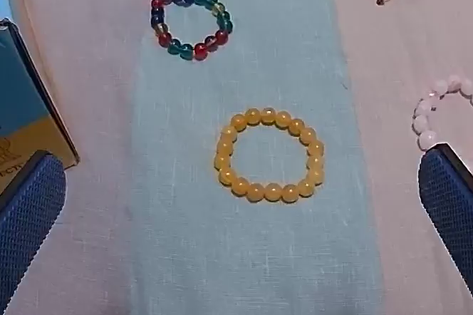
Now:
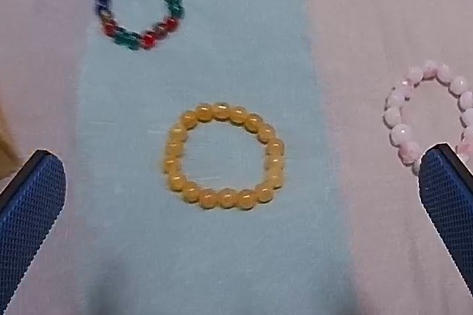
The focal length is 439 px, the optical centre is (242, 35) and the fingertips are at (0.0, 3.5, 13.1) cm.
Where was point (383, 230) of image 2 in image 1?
[410, 226]
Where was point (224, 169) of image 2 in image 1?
[269, 167]
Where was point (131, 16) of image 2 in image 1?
[183, 29]
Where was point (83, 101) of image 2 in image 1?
[140, 103]
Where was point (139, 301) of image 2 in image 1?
[187, 286]
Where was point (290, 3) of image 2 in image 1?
[328, 21]
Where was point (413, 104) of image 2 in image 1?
[438, 114]
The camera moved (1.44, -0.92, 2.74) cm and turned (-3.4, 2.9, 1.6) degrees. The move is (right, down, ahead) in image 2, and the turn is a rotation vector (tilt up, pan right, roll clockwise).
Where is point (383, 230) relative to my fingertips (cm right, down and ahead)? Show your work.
In image 1: (410, 226)
Lens distortion: large, but it has little effect on this depth
Corrected for the turn = (410, 226) rotated by (3.4, -2.9, -1.6) degrees = (386, 188)
Disparity in y = 188 - 230 = -42 px
Pixels from centre = 188 - 35 = 153 px
Depth = (focal length * move down - pixels from centre * move ahead) / disparity = (439 * (-0.92) - 153 * 2.74) / (-42) = (-403.88 - 419.22) / (-42) = -823.1 / (-42) = 19.6 cm
Right of the camera ~ 7.1 cm
Down from the camera ~ 9.8 cm
Offset = (right, down, depth) - fingertips = (7.1, 9.8, 19.6) - (0.0, 3.5, 13.1) = (7.1, 6.3, 6.5) cm
Would the fingertips close on that exact spot? no
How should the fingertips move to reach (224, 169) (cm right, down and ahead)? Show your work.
In image 1: (269, 167)
Lens distortion: small
Corrected for the turn = (269, 167) rotated by (3.4, -2.9, -1.6) degrees = (250, 138)
Disparity in y = 138 - 169 = -31 px
Pixels from centre = 138 - 35 = 103 px
Depth = (focal length * move down - pixels from centre * move ahead) / disparity = (439 * (-0.92) - 103 * 2.74) / (-31) = (-403.88 - 282.22) / (-31) = -686.1 / (-31) = 22.1 cm
Right of the camera ~ -0.9 cm
Down from the camera ~ 7.0 cm
Offset = (right, down, depth) - fingertips = (-0.9, 7.0, 22.1) - (0.0, 3.5, 13.1) = (-0.9, 3.5, 9.0) cm
Would the fingertips close on that exact spot? no
